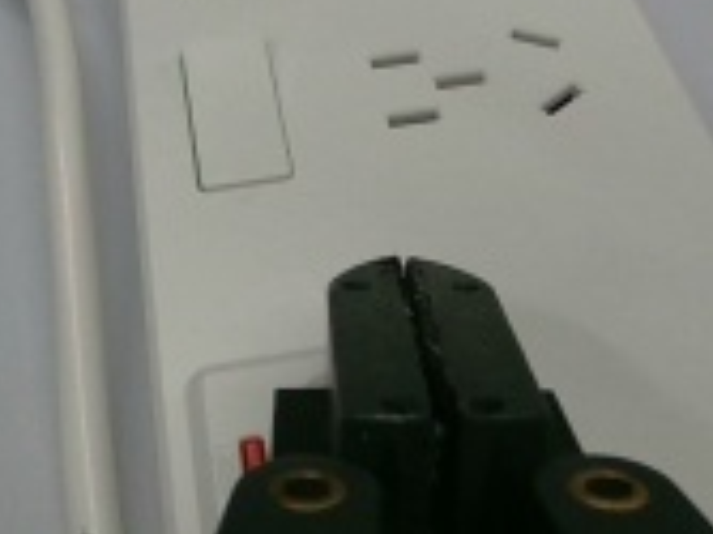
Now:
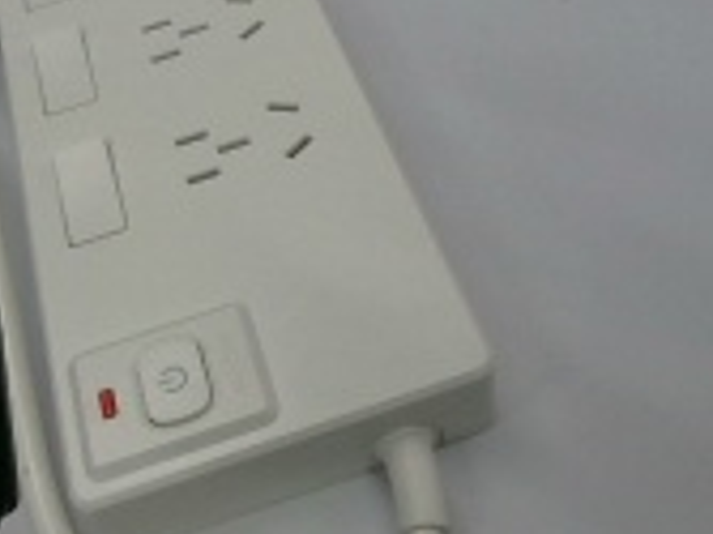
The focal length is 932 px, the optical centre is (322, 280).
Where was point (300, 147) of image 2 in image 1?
[564, 100]
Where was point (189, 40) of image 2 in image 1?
out of view
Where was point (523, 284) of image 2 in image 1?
out of view
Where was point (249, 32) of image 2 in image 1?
out of view
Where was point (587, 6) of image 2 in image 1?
out of view
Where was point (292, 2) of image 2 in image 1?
out of view
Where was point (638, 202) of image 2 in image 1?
out of view
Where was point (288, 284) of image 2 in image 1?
[552, 308]
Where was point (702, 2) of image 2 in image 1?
out of view
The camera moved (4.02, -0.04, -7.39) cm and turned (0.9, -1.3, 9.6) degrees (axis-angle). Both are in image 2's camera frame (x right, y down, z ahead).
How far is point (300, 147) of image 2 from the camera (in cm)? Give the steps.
In image 1: (564, 100)
Lens distortion: small
Without the rotation = (564, 100) rotated by (-0.9, 1.3, -9.6) degrees = (553, 74)
Disparity in x = 553 - 300 = 253 px
Pixels from centre = 553 - 322 = 231 px
Depth = (focal length * move right - pixels from centre * move ahead) / disparity = (932 * 4.02 - 231 * (-7.39)) / 253 = (3746.64 - (-1707.09)) / 253 = 5453.73 / 253 = 21.6 cm
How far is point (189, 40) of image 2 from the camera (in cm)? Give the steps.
In image 1: out of view, so can't triangulate
Depth by eye ~ 24.1 cm
